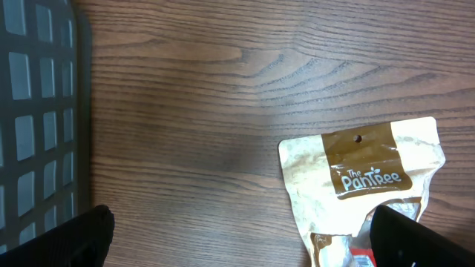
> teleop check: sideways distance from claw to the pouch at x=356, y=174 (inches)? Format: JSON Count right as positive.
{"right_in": 4.9}
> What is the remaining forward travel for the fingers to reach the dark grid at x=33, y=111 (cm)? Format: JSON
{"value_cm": 6.8}
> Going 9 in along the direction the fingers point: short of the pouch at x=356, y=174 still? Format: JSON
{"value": false}
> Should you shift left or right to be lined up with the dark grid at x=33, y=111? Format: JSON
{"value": "left"}
